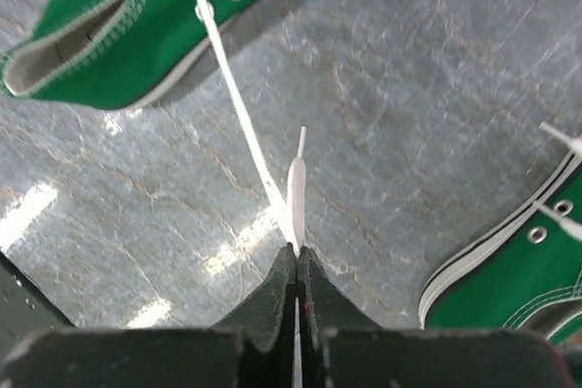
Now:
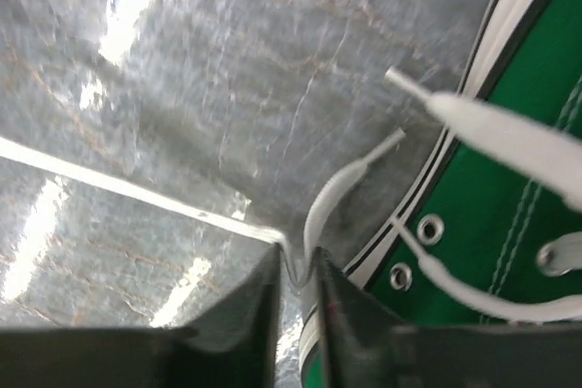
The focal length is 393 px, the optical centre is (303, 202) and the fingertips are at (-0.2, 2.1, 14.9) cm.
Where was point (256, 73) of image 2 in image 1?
[464, 106]
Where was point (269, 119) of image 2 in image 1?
[460, 134]
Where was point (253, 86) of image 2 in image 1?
[459, 113]
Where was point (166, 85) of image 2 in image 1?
[410, 98]
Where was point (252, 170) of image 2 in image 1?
[437, 163]
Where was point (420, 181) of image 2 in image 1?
[551, 182]
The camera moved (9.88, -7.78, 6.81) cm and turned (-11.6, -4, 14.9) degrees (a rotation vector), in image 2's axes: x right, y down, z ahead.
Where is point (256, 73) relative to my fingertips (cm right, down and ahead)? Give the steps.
Match in image 1: (464, 106)
Lens distortion: small
Corrected for the turn = (464, 106) rotated by (11.6, 4, -14.9) degrees = (467, -36)
Parallax in x = 467 - 256 = 211 px
Pixels from centre = 467 - 303 = 164 px
Depth = (focal length * move right - pixels from centre * move ahead) / parallax = (393 * 9.88 - 164 * 6.81) / 211 = (3882.84 - 1116.84) / 211 = 2766 / 211 = 13.1 cm
Right of the camera = (x - centre x) * depth / focal length = (256 - 303) * 13.1 / 393 = -1.6 cm
Down from the camera = (y - centre y) * depth / focal length = (73 - 202) * 13.1 / 393 = -4.3 cm
Offset = (right, down, depth) - fingertips = (-1.6, -4.3, 13.1) - (-0.2, 2.1, 14.9) = (-1.4, -6.4, -1.8) cm
Is that point where the fingertips would close? no
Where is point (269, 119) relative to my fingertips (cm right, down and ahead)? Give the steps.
Match in image 1: (460, 134)
Lens distortion: small
Corrected for the turn = (460, 134) rotated by (11.6, 4, -14.9) degrees = (469, -2)
Parallax in x = 469 - 269 = 200 px
Pixels from centre = 469 - 303 = 166 px
Depth = (focal length * move right - pixels from centre * move ahead) / parallax = (393 * 9.88 - 166 * 6.81) / 200 = (3882.84 - 1130.46) / 200 = 2752.38 / 200 = 13.8 cm
Right of the camera = (x - centre x) * depth / focal length = (269 - 303) * 13.8 / 393 = -1.2 cm
Down from the camera = (y - centre y) * depth / focal length = (119 - 202) * 13.8 / 393 = -2.9 cm
Offset = (right, down, depth) - fingertips = (-1.2, -2.9, 13.8) - (-0.2, 2.1, 14.9) = (-1.0, -5.0, -1.1) cm
Is that point where the fingertips would close? no
